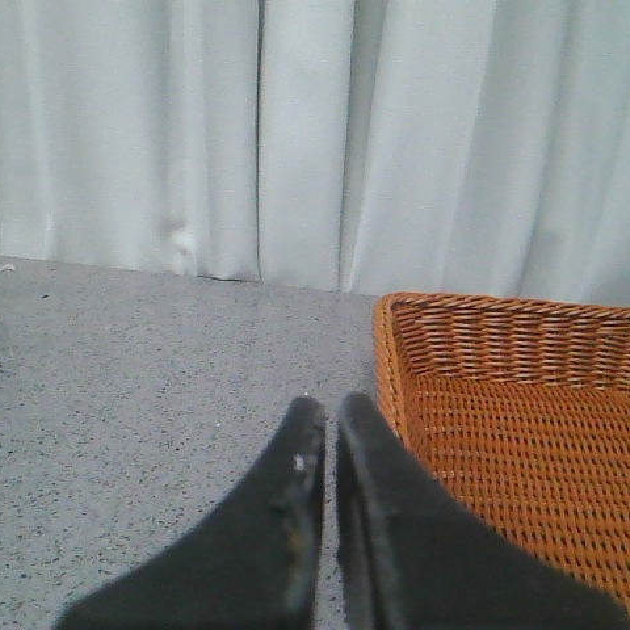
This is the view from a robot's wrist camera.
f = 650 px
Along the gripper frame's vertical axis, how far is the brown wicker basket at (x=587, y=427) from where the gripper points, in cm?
It's 17 cm down in the gripper's frame.
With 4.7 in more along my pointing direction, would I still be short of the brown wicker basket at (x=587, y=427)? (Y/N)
Y
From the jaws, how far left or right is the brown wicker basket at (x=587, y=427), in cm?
Around 18 cm to the right.
